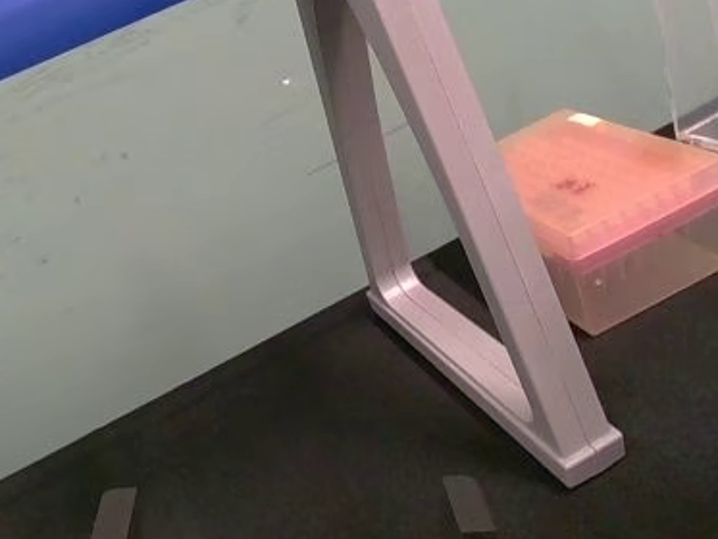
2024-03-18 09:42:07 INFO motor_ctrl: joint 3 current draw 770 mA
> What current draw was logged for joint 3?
The logged current draw for joint 3 was 770 mA.
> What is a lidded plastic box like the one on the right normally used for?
It is normally used for storing and protecting small items.
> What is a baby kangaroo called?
A joey
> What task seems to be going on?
Unclear, possibly lab bench work
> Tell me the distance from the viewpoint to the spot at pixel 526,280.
The camera is 0.254 m from the spot at pixel 526,280.
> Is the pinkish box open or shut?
Shut
